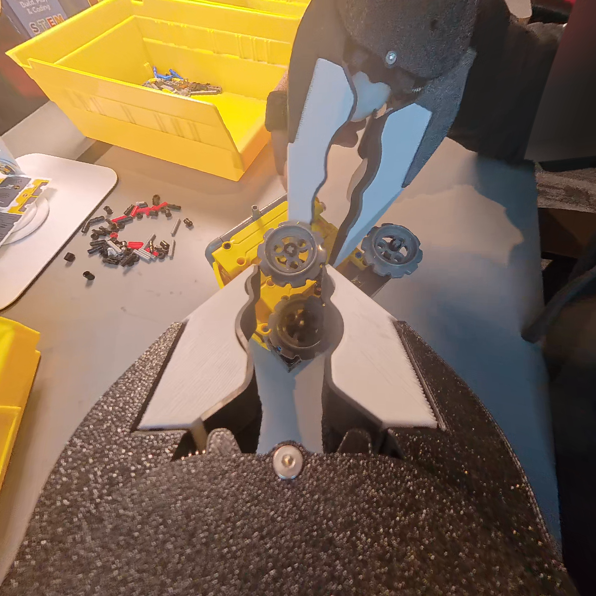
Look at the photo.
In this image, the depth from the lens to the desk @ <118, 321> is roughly 26.2 cm.
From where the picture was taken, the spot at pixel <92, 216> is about 32.5 cm away.
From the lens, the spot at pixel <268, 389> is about 23.4 cm away.
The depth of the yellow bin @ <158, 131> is 31.9 cm.
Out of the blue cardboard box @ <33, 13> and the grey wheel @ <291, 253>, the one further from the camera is the blue cardboard box.
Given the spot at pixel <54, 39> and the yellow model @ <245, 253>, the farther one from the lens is the spot at pixel <54, 39>.
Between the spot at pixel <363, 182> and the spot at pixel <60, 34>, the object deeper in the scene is the spot at pixel <60, 34>.
